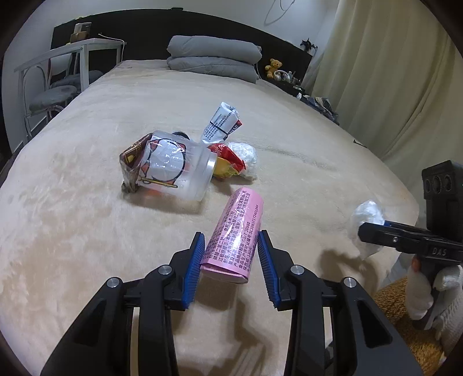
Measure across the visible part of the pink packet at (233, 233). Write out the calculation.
Physical size ≈ 2.8 cm
Edge pixels: (215, 229), (257, 239)
Size in the image = √((257 - 215)² + (239 - 229)²) = 43 px
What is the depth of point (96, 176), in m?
0.181
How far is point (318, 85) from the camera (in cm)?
159.3
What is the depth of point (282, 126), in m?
0.477
